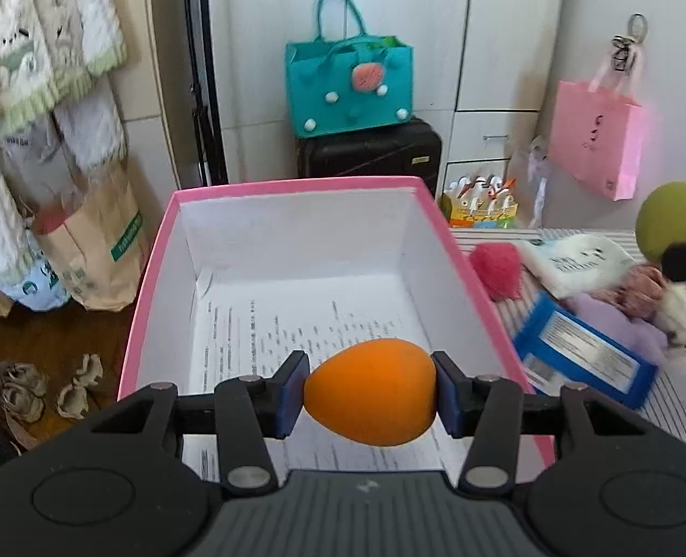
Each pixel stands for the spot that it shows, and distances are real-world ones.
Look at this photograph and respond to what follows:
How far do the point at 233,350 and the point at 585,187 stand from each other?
1.119 m

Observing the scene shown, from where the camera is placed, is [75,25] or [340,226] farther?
[75,25]

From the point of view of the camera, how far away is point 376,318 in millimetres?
348

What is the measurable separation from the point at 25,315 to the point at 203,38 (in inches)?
45.97

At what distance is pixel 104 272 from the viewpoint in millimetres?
913

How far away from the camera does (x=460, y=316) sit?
0.256 m

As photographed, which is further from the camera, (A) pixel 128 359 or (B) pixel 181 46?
(B) pixel 181 46

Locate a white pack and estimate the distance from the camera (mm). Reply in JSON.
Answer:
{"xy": [577, 265], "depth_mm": 372}

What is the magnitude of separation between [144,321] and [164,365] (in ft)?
0.131

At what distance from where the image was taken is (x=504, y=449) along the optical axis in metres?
0.069

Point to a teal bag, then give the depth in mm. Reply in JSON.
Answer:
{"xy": [349, 83], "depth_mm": 823}

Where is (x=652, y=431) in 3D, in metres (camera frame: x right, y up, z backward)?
(0.063, -0.032, -0.061)

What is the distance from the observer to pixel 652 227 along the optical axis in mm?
143

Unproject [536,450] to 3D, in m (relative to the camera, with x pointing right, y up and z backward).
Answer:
(0.094, -0.086, -0.170)

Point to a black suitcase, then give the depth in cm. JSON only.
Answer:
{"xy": [371, 153], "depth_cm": 91.2}

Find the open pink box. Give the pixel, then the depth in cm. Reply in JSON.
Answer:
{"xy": [420, 185], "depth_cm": 31.9}

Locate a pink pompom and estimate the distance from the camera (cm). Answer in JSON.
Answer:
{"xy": [496, 268], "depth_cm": 35.9}

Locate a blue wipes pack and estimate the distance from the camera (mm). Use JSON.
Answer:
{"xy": [583, 359], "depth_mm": 285}

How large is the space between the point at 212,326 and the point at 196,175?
3.683 ft

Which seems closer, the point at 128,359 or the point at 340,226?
the point at 128,359

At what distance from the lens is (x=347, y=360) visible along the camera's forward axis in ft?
0.444

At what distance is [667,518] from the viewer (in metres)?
0.038

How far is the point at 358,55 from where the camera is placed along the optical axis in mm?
781
